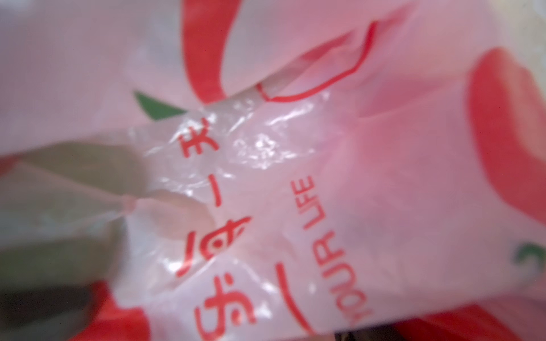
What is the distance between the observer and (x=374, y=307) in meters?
0.074

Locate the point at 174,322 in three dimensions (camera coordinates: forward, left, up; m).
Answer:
(0.086, 0.045, -0.065)

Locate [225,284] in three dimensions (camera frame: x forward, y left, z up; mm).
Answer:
(85, 21, -48)

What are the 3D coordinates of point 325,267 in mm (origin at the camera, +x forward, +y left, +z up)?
(82, -23, -40)

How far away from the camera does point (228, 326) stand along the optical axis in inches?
3.08

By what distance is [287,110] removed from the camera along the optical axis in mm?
80

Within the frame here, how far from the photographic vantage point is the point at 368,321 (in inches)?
2.43

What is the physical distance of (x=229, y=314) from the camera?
80 mm

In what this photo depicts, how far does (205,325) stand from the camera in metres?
0.065

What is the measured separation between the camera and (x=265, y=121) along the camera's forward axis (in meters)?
0.080

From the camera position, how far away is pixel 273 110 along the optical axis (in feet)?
0.263

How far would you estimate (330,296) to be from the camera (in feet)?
0.256
